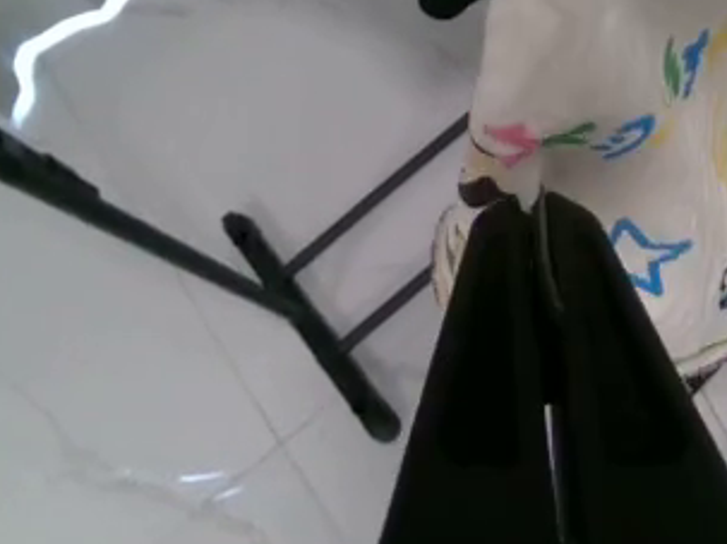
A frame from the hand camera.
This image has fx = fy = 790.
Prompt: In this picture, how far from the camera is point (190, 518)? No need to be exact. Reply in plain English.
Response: From the lens, point (190, 518) is about 106 cm away.

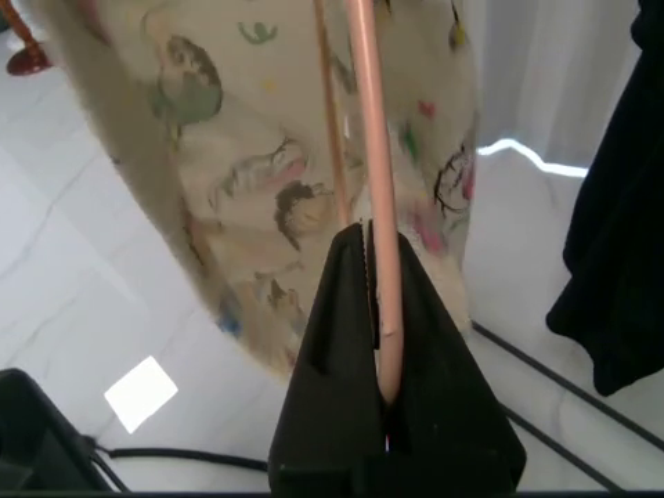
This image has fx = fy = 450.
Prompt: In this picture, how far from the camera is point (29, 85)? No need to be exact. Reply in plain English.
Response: From the lens, point (29, 85) is about 228 cm away.

